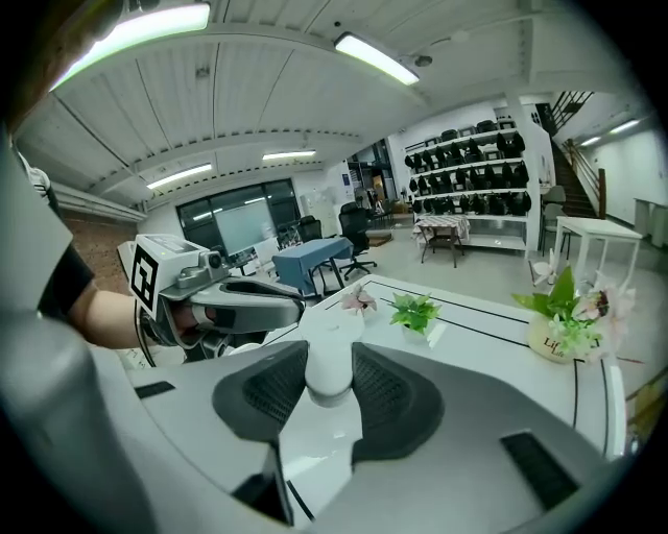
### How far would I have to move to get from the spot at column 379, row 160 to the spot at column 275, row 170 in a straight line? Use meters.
4.26 metres

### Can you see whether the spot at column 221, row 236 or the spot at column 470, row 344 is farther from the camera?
the spot at column 221, row 236

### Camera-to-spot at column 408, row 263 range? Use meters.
2.56 metres

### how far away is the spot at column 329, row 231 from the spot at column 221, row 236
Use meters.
3.33 metres

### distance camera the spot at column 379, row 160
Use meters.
5.71 metres

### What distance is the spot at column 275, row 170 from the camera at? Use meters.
4.24 metres

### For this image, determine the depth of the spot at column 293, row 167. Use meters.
4.47 metres

